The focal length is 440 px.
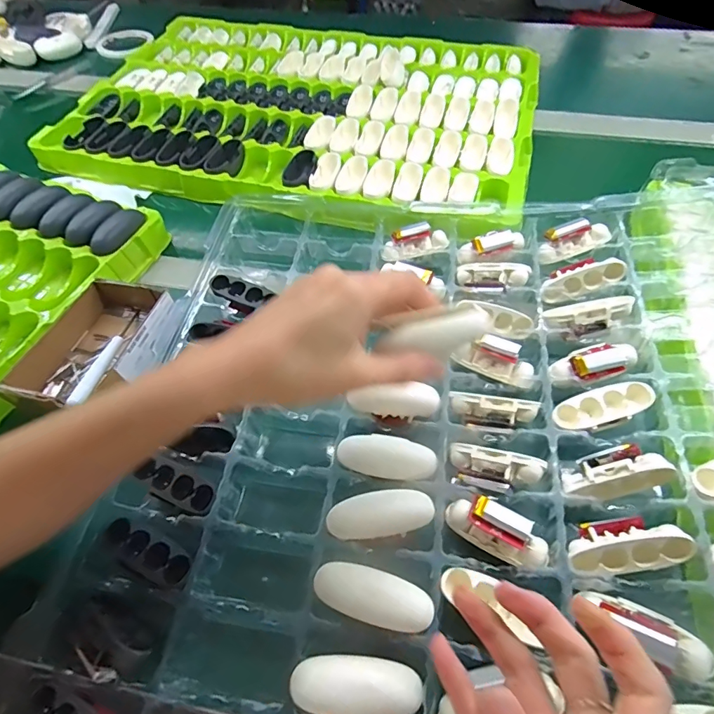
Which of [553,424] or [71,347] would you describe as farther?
[71,347]

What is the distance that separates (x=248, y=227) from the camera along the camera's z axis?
1.515 feet

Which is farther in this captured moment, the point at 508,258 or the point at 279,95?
the point at 279,95

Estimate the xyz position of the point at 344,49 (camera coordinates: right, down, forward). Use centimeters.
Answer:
(-1.9, -47.2, 68.4)

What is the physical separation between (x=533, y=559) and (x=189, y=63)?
776 millimetres

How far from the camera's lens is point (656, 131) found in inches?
22.58

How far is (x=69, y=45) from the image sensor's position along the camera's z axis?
28.74 inches

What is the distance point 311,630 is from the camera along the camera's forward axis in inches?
9.64

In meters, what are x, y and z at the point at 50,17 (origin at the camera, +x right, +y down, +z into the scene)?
(-0.507, -0.561, 0.741)

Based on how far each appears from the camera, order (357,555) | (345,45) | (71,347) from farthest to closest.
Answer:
(345,45) → (71,347) → (357,555)

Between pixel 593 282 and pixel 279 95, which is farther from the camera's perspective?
pixel 279 95

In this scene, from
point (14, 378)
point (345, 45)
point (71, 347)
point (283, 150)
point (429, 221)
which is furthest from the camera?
point (345, 45)

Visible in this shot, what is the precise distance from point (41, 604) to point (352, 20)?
213.7cm

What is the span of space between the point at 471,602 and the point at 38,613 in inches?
9.53

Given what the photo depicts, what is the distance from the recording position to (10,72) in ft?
2.335

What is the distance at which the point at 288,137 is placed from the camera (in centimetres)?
57.6

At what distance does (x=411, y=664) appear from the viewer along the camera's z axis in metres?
0.230

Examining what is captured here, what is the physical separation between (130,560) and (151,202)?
1.373 ft

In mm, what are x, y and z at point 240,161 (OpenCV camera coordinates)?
(-140, -234, 533)

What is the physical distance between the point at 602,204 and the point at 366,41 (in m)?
0.503

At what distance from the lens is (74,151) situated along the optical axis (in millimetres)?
532

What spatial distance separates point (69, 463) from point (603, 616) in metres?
0.246

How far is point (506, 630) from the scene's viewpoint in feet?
0.661
